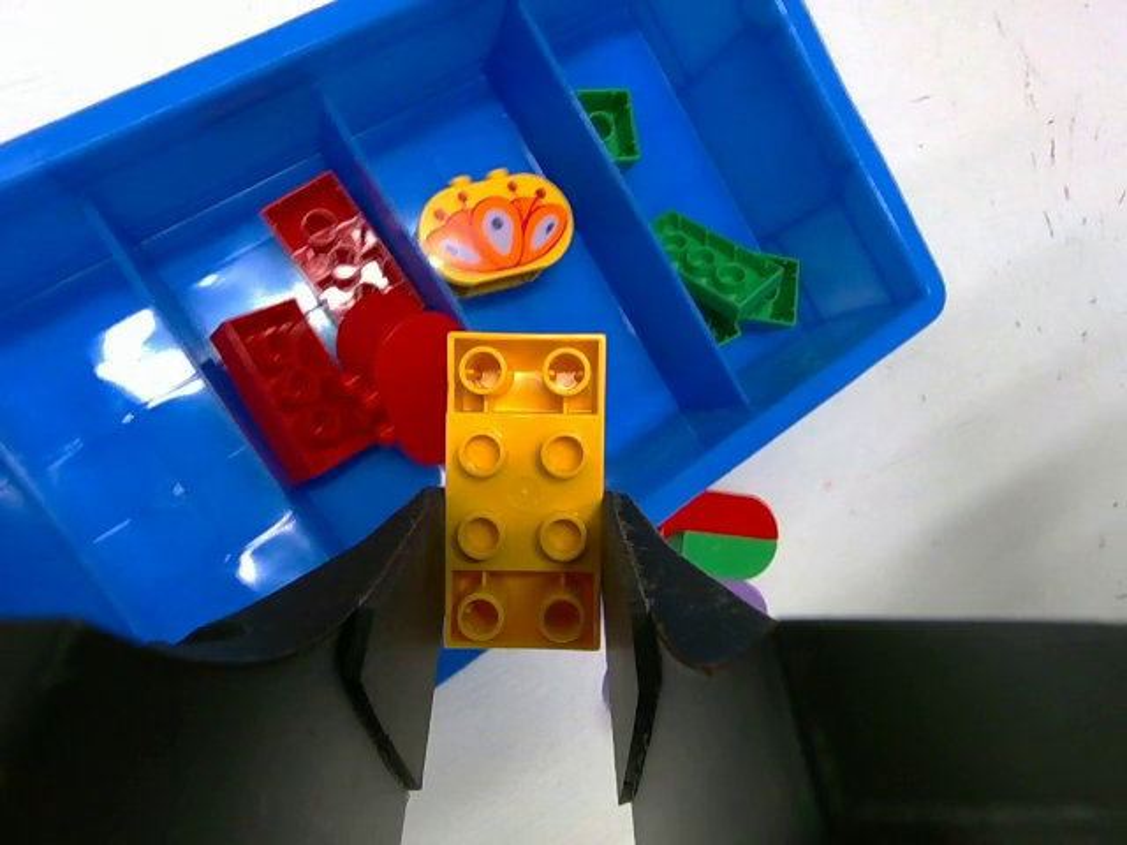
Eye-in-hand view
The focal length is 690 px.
To set a cup at the far left of the pair in the image, next to which object should it go, the yellow brick near column 525, row 391 or the long green plastic brick near column 729, row 277?
A) the long green plastic brick
B) the yellow brick
Answer: B
A person stands opposite the camera, facing it. Is 'reach right from the yellow brick near column 525, row 391' the right advice for getting the long green plastic brick near column 729, row 277?
A) no
B) yes
Answer: A
Pulled directly away from the camera, would the long green plastic brick near column 729, row 277 lead the way ahead of the yellow brick near column 525, row 391?
A) yes
B) no
Answer: A
